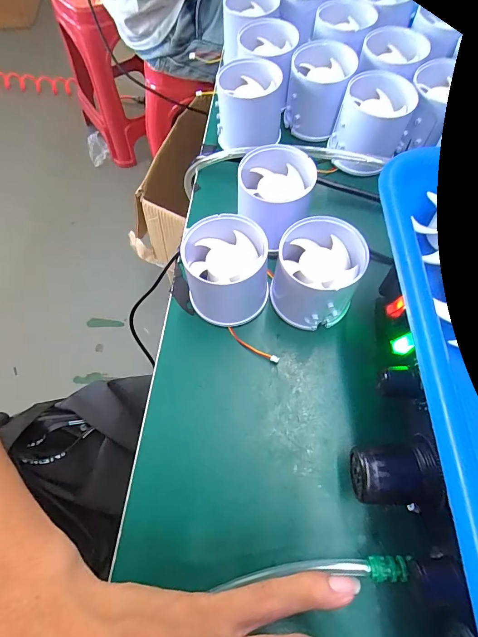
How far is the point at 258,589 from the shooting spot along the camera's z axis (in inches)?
6.16

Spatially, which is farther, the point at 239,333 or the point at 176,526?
the point at 239,333

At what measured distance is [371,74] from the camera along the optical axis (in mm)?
272

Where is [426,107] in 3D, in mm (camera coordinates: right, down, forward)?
(139, -158, 268)

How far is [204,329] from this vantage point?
0.25m

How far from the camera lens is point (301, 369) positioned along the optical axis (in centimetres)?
23.5

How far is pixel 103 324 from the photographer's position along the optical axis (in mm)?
1071

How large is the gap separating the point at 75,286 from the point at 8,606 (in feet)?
6.94

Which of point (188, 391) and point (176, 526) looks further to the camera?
point (188, 391)

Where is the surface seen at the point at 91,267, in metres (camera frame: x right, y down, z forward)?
(-0.832, -0.287, 2.024)

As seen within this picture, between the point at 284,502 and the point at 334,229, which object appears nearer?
the point at 284,502

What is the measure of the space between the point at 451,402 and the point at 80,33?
146.9 cm

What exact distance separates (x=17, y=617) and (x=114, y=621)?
0.04 metres

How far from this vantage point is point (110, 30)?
3.210 ft

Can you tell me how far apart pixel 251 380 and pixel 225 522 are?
0.268 feet

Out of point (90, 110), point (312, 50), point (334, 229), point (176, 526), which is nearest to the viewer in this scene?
point (176, 526)

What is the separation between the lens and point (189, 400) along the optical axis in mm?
227

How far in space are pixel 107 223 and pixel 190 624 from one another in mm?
1904

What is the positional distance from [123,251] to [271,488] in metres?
1.89

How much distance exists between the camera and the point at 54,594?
0.15 metres

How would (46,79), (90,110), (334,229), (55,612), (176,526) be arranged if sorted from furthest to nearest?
(46,79)
(90,110)
(334,229)
(176,526)
(55,612)

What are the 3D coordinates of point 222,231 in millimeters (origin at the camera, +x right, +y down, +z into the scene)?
(-11, -56, 232)

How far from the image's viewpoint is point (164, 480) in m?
0.21
